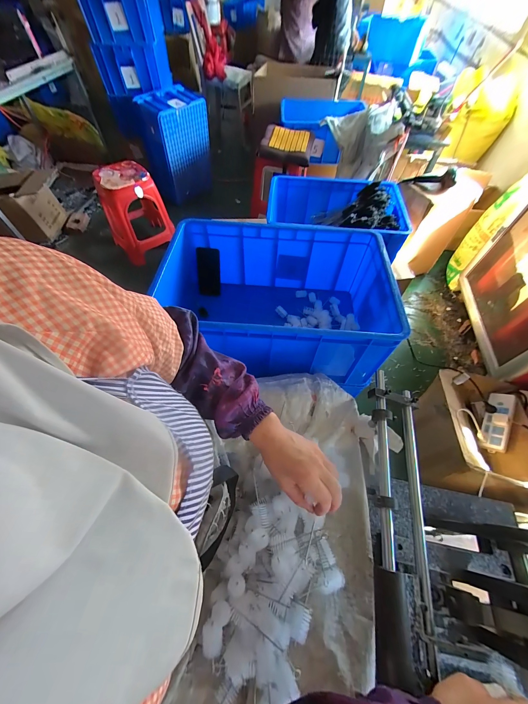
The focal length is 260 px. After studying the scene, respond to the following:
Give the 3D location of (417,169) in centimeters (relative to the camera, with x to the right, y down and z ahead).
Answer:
(96.9, -115.4, 162.9)

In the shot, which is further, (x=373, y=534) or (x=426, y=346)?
(x=426, y=346)

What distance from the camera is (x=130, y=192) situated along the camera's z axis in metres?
1.509

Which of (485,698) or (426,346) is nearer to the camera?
(485,698)

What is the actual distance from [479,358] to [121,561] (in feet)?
5.680

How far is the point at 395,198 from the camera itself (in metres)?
1.229

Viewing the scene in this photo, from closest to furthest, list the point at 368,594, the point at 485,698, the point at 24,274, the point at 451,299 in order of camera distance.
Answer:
the point at 24,274 → the point at 485,698 → the point at 368,594 → the point at 451,299

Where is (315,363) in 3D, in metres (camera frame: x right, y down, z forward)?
(0.136, 0.031, 0.679)

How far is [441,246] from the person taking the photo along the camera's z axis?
1.584 m

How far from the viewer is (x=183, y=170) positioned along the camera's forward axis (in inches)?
84.05

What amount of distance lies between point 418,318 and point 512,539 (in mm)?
1478

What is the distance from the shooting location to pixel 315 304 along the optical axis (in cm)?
91.4

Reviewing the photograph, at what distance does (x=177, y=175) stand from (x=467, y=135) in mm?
2215

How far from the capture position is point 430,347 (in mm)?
1458

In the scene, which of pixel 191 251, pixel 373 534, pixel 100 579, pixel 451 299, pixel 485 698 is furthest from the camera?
pixel 451 299

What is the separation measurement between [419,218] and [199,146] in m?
1.748

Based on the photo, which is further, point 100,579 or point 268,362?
point 268,362

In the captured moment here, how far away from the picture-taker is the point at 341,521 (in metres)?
0.457

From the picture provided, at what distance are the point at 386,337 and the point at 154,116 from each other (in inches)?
86.52

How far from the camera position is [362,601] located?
400 millimetres

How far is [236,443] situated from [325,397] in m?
0.227

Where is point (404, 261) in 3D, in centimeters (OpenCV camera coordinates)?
(85.9, -55.0, 157.6)

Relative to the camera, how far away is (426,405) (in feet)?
3.495
